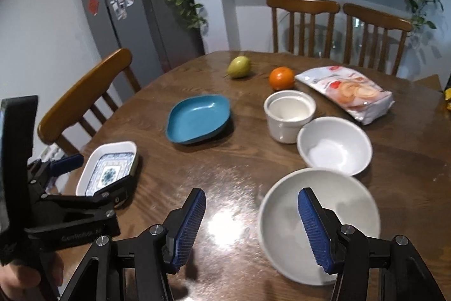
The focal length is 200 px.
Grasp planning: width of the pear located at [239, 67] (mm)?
Around 58 mm, I'd say.
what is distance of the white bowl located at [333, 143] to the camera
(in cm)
It's roughly 32.2 cm from the lens.
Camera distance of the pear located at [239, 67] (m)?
Roughly 0.480 m.
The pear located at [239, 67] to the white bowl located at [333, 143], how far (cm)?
30.5 cm or so.
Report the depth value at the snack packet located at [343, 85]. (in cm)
About 37.5 cm.
